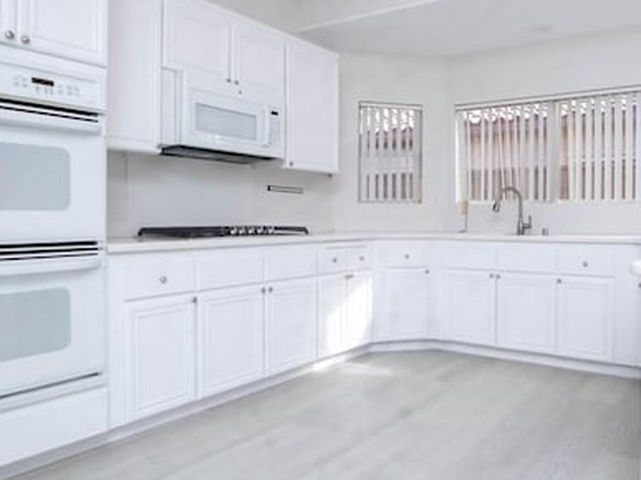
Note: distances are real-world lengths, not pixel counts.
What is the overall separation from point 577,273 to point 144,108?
2707mm

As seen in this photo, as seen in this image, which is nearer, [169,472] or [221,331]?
[169,472]

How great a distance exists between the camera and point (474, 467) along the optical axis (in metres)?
2.10

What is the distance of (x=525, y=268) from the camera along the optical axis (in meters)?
3.50

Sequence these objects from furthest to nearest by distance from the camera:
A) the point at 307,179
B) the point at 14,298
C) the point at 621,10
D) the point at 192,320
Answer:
the point at 307,179, the point at 621,10, the point at 192,320, the point at 14,298

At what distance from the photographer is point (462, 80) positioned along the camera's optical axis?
450 centimetres

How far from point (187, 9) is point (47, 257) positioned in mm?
1551

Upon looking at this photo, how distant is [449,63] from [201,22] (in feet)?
7.65

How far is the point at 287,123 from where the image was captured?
365cm

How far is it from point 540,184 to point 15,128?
3457mm

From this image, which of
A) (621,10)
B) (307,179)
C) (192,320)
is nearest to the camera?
(192,320)

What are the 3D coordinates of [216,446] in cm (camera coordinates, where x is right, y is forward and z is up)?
(-43, 245, -88)

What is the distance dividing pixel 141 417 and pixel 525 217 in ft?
10.0

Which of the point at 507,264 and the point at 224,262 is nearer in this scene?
the point at 224,262

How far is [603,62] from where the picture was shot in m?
3.73

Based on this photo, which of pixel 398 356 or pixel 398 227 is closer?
pixel 398 356

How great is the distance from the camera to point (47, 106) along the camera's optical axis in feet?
7.47

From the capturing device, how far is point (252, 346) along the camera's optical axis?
120 inches

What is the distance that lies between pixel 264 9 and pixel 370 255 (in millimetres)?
1966

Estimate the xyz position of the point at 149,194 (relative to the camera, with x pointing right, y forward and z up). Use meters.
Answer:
(-0.96, 3.30, 0.27)

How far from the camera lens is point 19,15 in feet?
7.12

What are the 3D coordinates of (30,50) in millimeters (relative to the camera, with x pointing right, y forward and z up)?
(-1075, 2212, 720)

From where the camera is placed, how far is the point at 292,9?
166 inches
